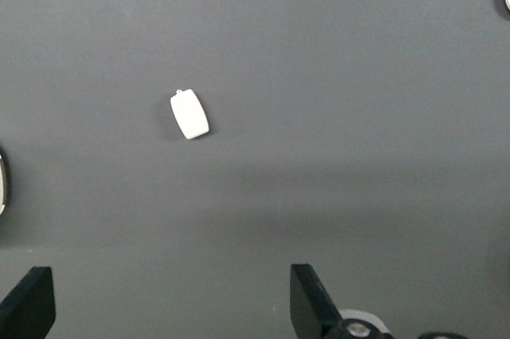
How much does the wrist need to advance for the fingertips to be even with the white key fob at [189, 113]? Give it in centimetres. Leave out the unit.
40.2
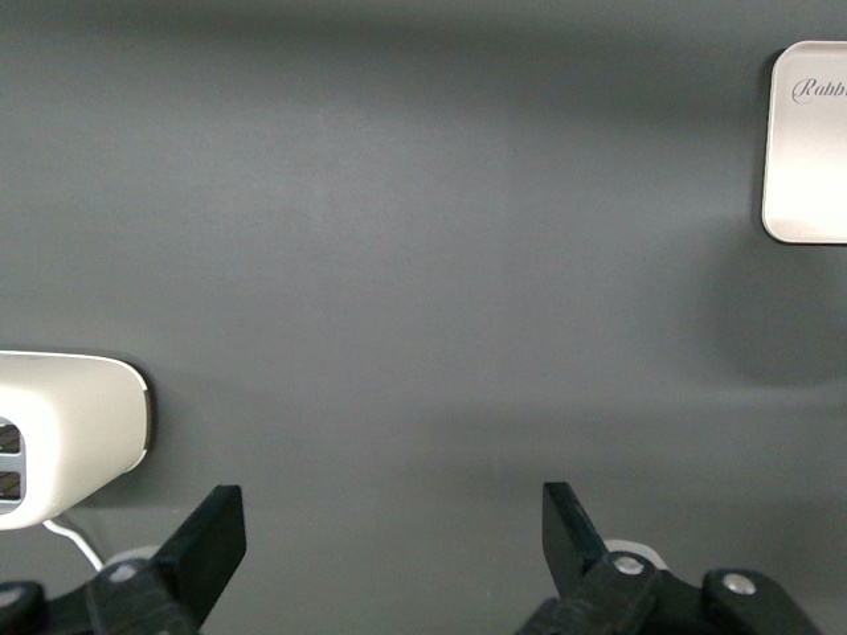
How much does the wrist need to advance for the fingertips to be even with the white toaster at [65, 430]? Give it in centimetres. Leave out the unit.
27.2
